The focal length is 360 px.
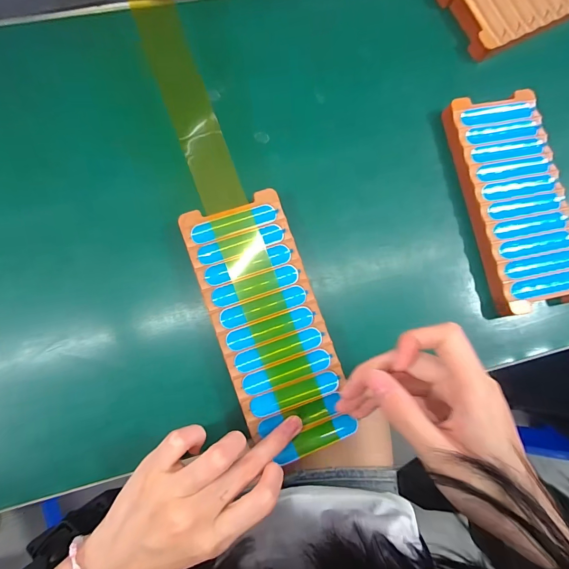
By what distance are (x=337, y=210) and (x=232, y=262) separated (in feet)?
0.32

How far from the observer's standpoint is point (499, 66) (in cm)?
32.9

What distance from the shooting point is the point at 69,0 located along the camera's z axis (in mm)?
283

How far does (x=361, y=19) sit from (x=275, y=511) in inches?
19.21

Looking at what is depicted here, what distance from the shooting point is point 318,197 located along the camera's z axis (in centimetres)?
28.6

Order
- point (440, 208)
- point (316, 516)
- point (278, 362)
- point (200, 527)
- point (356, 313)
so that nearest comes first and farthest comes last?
point (200, 527) < point (278, 362) < point (356, 313) < point (440, 208) < point (316, 516)

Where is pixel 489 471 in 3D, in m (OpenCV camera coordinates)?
(0.096, 0.088, 0.168)

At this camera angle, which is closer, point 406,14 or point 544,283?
point 544,283

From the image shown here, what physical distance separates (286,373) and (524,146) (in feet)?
0.89

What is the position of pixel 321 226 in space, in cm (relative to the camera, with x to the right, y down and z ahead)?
(2.8, -4.4, 28.1)

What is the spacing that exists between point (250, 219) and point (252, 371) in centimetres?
10.4

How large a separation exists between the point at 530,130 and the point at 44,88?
0.39 meters

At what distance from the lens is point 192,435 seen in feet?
0.64

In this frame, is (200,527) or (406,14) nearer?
(200,527)

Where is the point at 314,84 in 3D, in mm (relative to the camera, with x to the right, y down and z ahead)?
(23, -160, 300)

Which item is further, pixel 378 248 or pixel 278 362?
pixel 378 248

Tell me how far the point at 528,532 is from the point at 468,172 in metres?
0.24

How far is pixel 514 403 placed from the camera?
26.15 inches

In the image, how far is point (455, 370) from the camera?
0.18 metres

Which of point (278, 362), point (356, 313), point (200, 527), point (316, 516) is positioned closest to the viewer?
point (200, 527)

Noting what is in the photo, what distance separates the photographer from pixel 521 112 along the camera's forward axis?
311 millimetres

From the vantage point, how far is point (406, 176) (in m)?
0.30

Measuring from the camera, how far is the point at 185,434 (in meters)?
0.19
